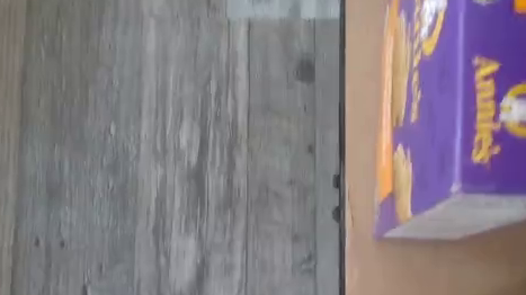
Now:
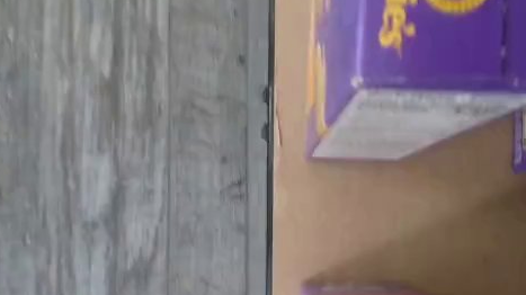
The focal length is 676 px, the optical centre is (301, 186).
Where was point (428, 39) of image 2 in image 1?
[510, 157]
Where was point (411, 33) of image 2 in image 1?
[497, 152]
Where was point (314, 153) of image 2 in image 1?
[385, 234]
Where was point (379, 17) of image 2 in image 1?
[471, 140]
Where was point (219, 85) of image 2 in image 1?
[291, 172]
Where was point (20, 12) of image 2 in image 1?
[121, 112]
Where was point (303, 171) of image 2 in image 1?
[373, 249]
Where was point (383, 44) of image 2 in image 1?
[475, 160]
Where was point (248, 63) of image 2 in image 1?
[316, 152]
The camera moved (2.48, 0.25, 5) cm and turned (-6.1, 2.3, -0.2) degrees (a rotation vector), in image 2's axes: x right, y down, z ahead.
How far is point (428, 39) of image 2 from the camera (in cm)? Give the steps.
Same point in image 1: (510, 157)
Lens distortion: small
Without the rotation = (510, 157) rotated by (6.1, -2.3, 0.2) degrees = (483, 86)
Disparity in x = 483 - 428 = 55 px
Pixels from centre = 483 - 301 = 182 px
Depth = (focal length * move right - pixels from centre * move ahead) / disparity = (676 * 2.48 - 182 * 5) / 55 = (1676.48 - 910) / 55 = 766.48 / 55 = 13.9 cm
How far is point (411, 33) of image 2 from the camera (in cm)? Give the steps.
Same point in image 1: (497, 152)
Lens distortion: small
Without the rotation = (497, 152) rotated by (6.1, -2.3, 0.2) degrees = (470, 81)
Disparity in x = 470 - 411 = 59 px
Pixels from centre = 470 - 301 = 169 px
Depth = (focal length * move right - pixels from centre * move ahead) / disparity = (676 * 2.48 - 169 * 5) / 59 = (1676.48 - 845) / 59 = 831.48 / 59 = 14.1 cm
